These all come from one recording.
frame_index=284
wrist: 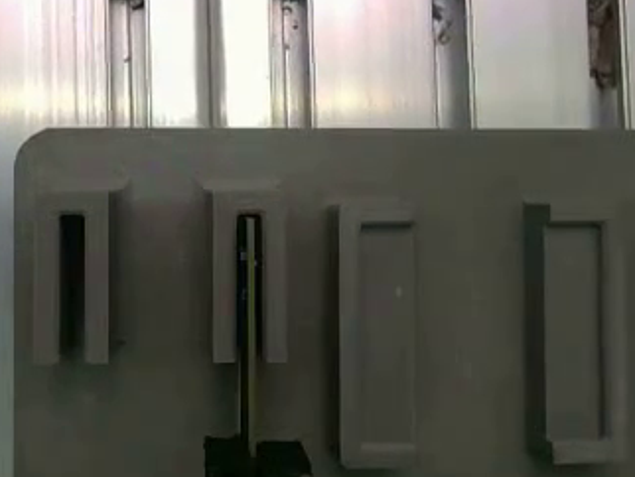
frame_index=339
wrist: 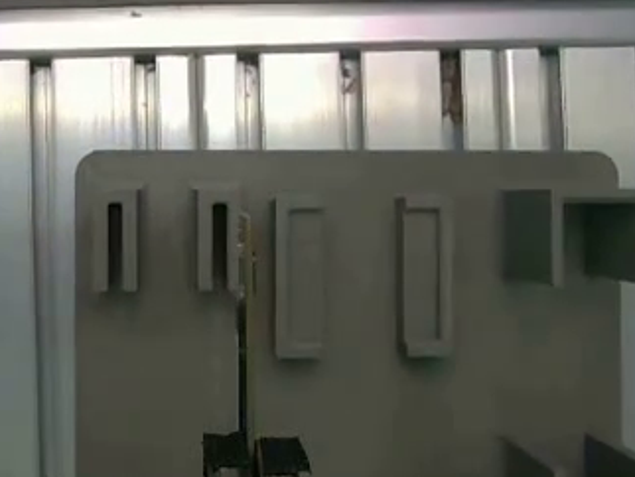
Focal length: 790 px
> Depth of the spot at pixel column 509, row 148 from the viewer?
31.7 centimetres
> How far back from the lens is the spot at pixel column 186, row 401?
29.2 centimetres
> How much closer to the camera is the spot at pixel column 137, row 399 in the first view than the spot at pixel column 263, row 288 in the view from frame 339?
10.9 centimetres
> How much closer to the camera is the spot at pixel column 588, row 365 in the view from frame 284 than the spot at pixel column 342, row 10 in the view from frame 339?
11.5 centimetres
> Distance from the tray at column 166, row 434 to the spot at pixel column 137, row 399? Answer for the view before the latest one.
1.1 centimetres
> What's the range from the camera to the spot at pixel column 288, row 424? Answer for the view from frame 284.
18.5 centimetres
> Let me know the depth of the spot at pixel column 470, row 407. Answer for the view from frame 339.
31.2 centimetres
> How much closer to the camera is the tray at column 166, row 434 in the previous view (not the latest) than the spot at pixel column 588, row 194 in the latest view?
9.5 centimetres
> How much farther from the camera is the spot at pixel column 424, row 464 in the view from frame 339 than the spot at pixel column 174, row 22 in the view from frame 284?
12.5 centimetres
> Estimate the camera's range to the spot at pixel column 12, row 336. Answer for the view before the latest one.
18.0 centimetres
